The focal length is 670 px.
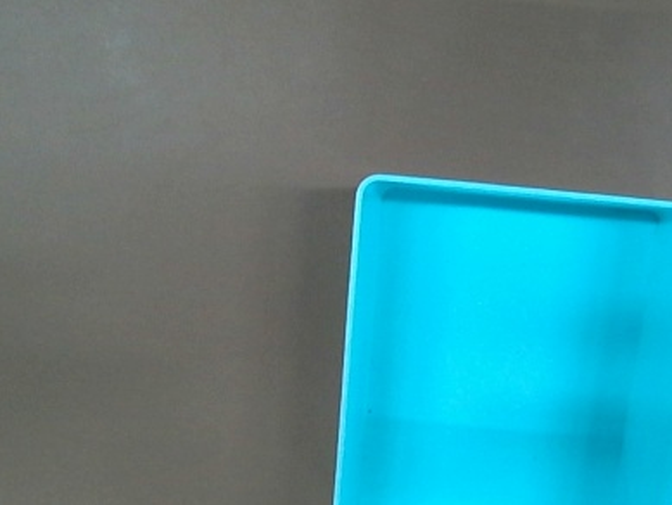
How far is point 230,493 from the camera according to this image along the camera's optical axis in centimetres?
58.0

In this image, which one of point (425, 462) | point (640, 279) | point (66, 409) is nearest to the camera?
point (640, 279)

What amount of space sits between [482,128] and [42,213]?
0.36 m

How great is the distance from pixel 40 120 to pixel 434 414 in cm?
39.4

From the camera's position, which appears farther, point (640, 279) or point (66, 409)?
point (66, 409)

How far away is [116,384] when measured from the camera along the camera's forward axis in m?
0.58

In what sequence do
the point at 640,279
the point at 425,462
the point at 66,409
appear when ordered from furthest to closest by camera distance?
the point at 66,409 > the point at 425,462 > the point at 640,279

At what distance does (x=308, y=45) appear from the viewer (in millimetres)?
523

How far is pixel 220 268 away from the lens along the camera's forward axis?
0.56m

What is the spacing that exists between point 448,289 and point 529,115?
0.15 meters

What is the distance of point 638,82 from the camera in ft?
1.61

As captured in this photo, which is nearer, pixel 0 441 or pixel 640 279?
pixel 640 279

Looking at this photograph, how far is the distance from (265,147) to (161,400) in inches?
9.05

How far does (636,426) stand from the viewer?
507 mm

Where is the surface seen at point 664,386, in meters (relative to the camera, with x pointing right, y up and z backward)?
(0.242, -0.099, -0.467)

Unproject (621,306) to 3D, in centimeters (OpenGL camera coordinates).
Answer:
(22.8, -4.3, -51.2)

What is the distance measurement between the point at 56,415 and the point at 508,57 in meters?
0.48

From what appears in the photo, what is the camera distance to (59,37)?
54.8cm

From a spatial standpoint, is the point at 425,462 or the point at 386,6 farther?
the point at 425,462

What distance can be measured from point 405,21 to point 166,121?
7.89 inches

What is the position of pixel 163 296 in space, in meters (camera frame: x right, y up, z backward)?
(-0.140, -0.037, -0.564)

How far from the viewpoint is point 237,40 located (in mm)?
530

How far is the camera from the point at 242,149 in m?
0.54
